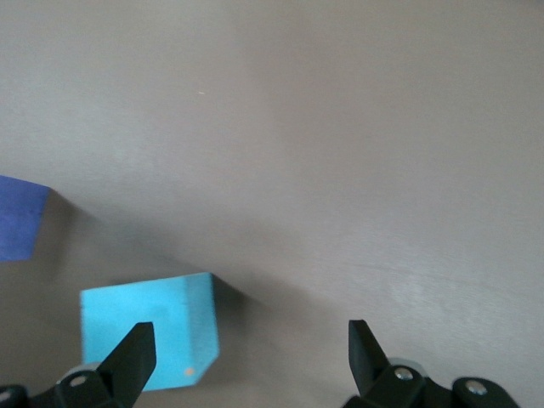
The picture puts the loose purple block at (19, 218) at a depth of 9.2 inches.
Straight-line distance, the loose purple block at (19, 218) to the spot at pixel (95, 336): 4.6 inches.
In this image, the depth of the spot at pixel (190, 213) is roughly 9.8 inches.
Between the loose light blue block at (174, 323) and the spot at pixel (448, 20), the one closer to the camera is the loose light blue block at (174, 323).
